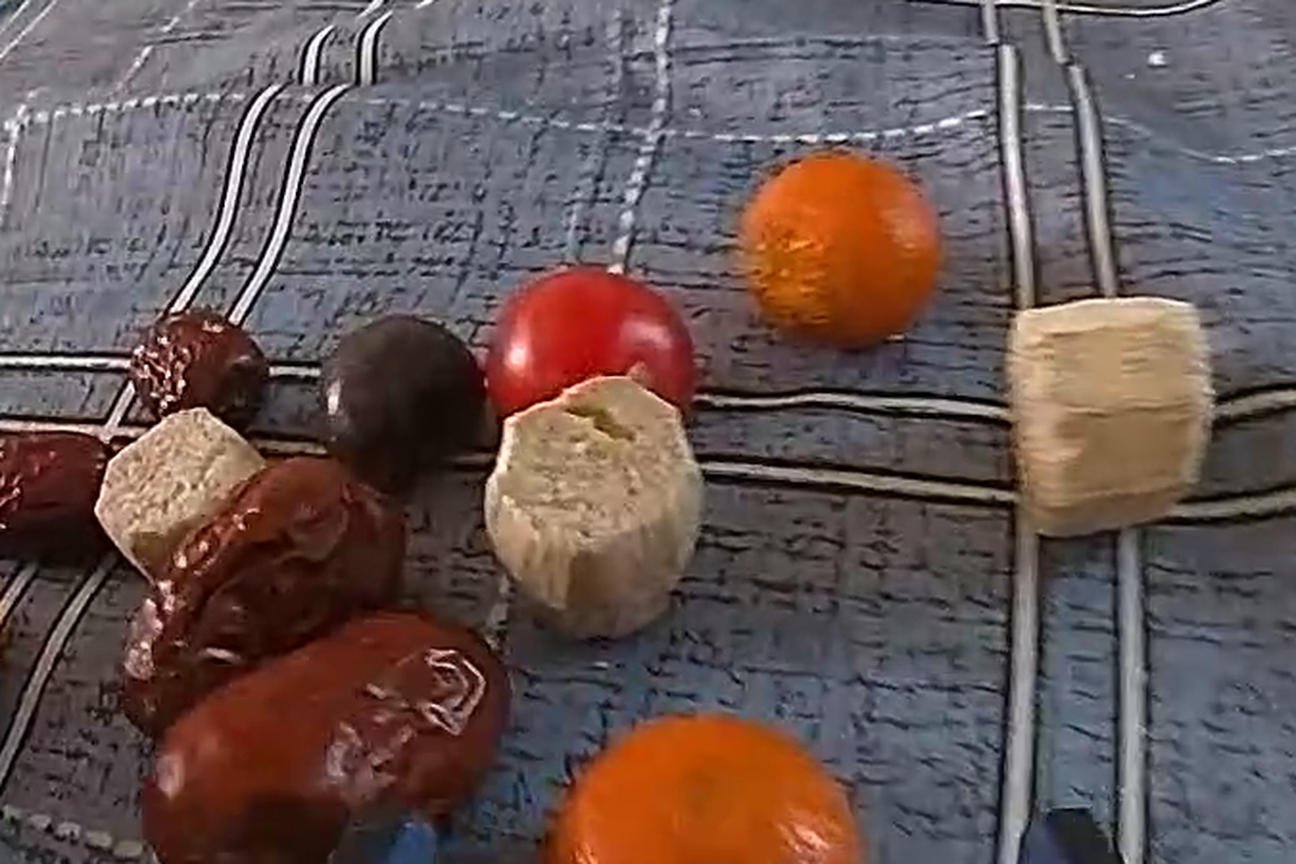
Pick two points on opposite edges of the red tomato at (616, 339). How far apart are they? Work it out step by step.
Physical size ≈ 2.9 cm
Endpoints: (486, 342), (689, 338)
Apparent size = √((689 − 486)² + (342 − 338)²) = 203 px
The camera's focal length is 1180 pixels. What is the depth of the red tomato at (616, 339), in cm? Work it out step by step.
Depth = focal length × physical size ÷ apparent size = 1180 × 2.9 ÷ 203 = 16.9 cm
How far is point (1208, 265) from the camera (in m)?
0.181
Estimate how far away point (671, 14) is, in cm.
23.4
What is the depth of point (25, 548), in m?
0.167
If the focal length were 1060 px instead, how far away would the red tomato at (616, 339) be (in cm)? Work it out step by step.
Depth = focal length × physical size ÷ apparent size = 1060 × 2.9 ÷ 203 = 15.1 cm
